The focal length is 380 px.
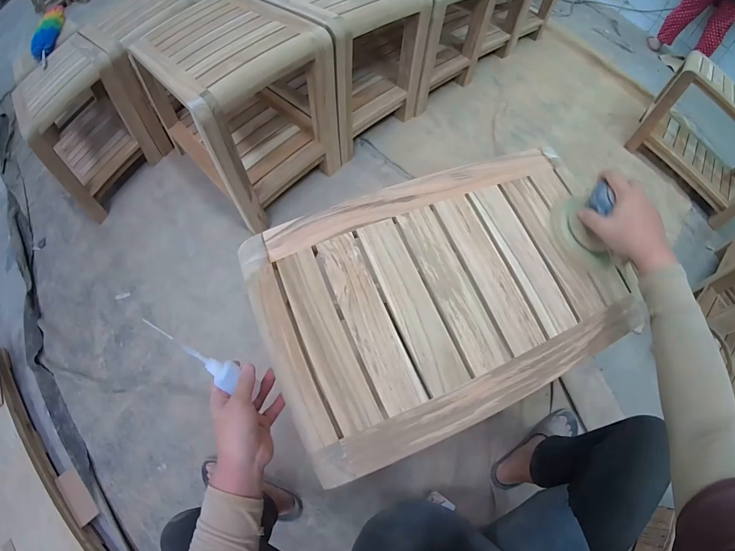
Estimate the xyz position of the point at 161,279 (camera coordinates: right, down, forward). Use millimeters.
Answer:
(-572, 2, 929)

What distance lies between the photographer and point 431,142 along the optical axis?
1.100 m

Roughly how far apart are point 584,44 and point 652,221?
171.9 cm

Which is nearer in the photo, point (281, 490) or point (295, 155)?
point (281, 490)

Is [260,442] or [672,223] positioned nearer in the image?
[260,442]

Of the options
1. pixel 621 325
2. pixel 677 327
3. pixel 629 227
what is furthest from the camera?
pixel 621 325

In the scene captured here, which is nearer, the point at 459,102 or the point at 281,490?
the point at 281,490

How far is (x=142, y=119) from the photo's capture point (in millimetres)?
926

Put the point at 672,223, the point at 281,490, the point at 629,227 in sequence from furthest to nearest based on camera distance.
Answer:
the point at 672,223 → the point at 281,490 → the point at 629,227

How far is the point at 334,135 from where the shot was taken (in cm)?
89.8

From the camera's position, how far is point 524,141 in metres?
1.096

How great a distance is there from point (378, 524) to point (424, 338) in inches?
15.06

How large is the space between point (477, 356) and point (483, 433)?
1.555 ft

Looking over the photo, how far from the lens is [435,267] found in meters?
0.434

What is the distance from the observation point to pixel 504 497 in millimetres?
679

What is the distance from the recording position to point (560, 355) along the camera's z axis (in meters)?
0.391

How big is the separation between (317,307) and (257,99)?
80.5 centimetres

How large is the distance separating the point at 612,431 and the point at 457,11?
5.152ft

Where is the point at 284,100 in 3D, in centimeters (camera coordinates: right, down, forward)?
(-25.0, -48.8, 96.9)

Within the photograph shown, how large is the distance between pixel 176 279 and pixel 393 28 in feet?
3.530

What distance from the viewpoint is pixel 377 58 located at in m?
1.084

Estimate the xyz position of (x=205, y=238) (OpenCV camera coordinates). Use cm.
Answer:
(-44.8, -10.3, 96.9)

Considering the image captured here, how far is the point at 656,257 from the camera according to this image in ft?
0.981
